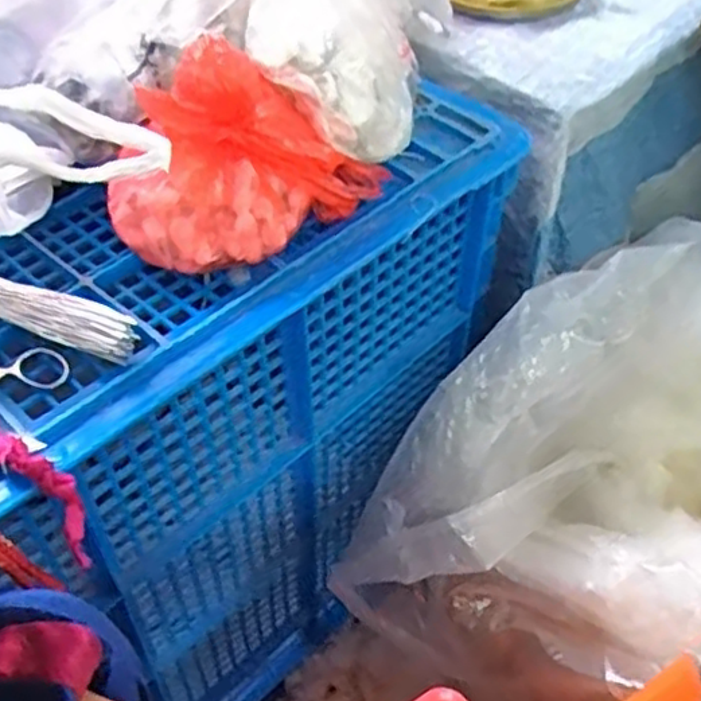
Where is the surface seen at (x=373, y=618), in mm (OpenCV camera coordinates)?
(20, 230, 698)

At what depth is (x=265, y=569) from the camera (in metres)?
0.688

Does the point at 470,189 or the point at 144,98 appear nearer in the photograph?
the point at 144,98

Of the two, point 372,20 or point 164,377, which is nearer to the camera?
point 164,377

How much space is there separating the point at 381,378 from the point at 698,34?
39.4 centimetres

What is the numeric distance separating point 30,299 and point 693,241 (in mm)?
481

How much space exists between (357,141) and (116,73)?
16.1 centimetres

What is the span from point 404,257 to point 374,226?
0.049 metres

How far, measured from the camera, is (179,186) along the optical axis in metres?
0.483

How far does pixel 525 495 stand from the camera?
605 millimetres

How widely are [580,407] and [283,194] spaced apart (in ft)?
0.958

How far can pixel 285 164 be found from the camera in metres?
0.516

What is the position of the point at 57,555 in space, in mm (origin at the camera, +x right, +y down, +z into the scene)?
(-174, 122, 474)

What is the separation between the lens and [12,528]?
444 mm

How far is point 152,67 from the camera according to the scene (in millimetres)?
524

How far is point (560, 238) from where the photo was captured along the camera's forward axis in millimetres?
724

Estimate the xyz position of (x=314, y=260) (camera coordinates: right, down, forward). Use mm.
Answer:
(-23, -57, 525)

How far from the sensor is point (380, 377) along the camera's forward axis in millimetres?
658

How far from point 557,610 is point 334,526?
0.226 metres

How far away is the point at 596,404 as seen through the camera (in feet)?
2.164

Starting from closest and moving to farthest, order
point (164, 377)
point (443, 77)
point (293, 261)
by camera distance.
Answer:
point (164, 377)
point (293, 261)
point (443, 77)

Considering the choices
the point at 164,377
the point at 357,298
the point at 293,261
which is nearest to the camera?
the point at 164,377

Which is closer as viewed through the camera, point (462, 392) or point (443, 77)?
point (462, 392)
